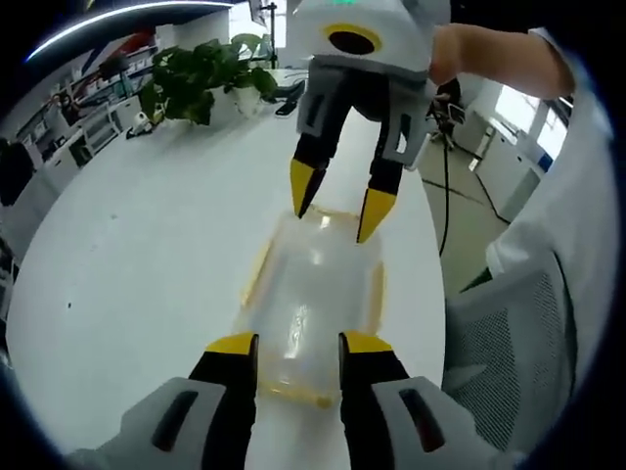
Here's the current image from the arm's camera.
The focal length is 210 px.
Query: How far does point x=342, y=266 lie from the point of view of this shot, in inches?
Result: The camera is separated from point x=342, y=266 by 10.2in.
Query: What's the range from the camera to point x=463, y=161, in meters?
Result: Point x=463, y=161 is at a depth of 2.148m.
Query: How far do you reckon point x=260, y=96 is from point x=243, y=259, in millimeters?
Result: Point x=243, y=259 lies at a distance from point x=260, y=96 of about 474mm.
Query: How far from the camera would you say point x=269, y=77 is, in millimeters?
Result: In this image, the depth of point x=269, y=77 is roughly 410mm.
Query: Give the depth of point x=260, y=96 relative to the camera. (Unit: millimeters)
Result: Point x=260, y=96 sits 470mm from the camera.
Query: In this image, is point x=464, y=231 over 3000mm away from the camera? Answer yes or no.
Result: No
